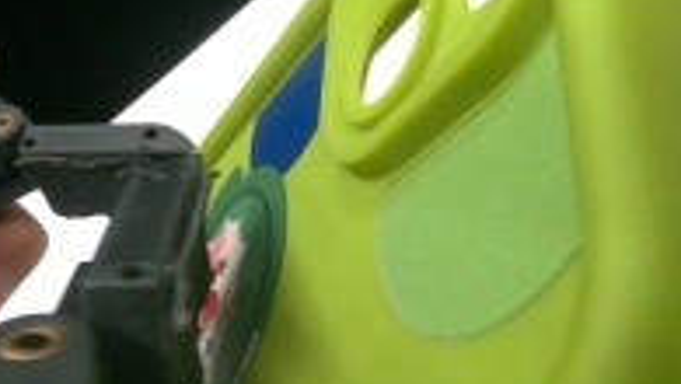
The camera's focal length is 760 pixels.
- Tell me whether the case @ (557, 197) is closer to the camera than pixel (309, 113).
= Yes
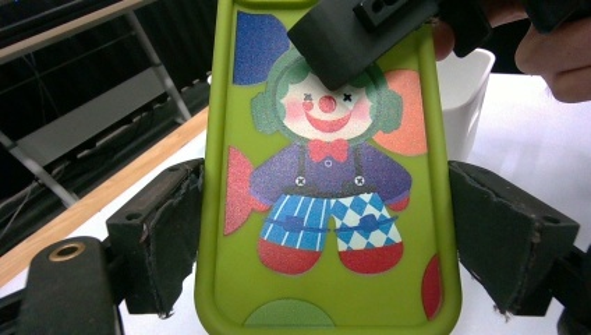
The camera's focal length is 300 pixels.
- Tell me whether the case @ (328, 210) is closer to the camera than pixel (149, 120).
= Yes
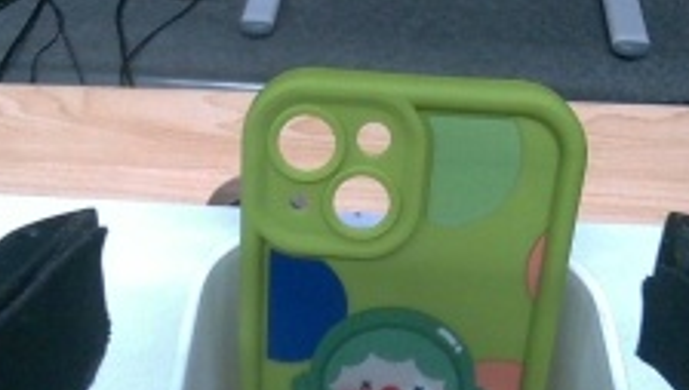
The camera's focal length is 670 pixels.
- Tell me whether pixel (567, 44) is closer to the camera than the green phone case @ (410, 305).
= No
